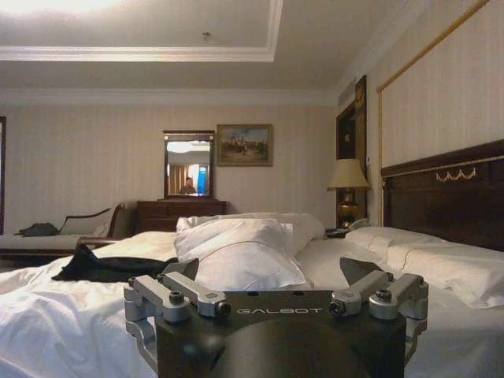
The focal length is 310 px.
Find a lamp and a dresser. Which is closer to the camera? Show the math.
Lamp: at (347, 177), depth ≈ 292.4 cm
Dresser: at (158, 216), depth ≈ 378.4 cm
Compare the depths: 292.4 < 378.4
Answer: lamp
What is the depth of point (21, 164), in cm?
421.2
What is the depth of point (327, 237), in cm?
266.7
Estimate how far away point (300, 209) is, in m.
4.22
